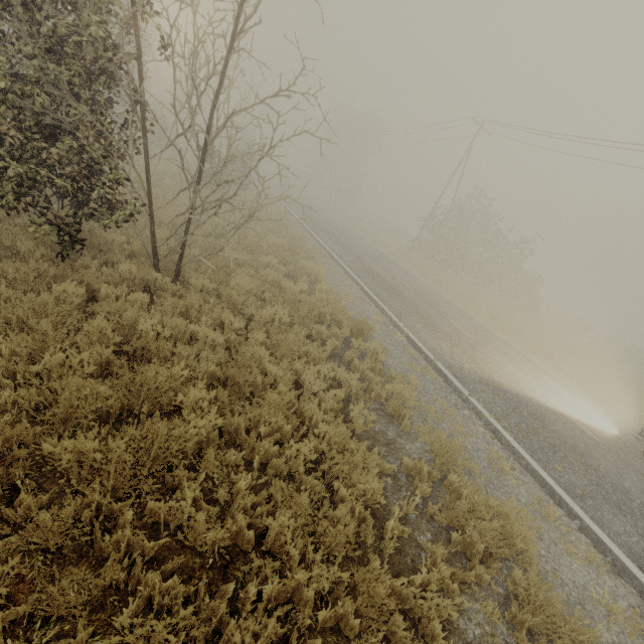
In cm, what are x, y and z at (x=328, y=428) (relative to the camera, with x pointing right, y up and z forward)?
(10, -164, 496)

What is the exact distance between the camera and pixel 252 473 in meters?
4.28

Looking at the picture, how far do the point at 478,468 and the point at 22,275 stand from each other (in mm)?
8465

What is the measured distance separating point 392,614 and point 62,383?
4.50 metres

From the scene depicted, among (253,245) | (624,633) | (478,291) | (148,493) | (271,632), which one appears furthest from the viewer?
(478,291)

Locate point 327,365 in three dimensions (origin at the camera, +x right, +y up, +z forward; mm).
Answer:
(109, -860, 6328)

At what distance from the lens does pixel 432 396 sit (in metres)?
7.73

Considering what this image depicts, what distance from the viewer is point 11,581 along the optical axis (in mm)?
2592

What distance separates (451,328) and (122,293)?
1118 cm

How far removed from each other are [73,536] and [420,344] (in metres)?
9.04

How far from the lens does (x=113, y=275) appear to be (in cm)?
655

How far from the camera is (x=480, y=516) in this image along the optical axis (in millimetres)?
4406

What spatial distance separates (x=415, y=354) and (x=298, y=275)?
4.77 meters

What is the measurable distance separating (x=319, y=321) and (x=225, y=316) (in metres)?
3.15

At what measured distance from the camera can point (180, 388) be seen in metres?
4.64

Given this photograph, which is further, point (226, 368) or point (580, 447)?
point (580, 447)

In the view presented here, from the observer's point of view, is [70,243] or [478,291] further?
[478,291]

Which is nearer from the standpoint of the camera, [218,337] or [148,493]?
[148,493]

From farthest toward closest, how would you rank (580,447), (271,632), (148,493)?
(580,447), (148,493), (271,632)

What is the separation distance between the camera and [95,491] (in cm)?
317
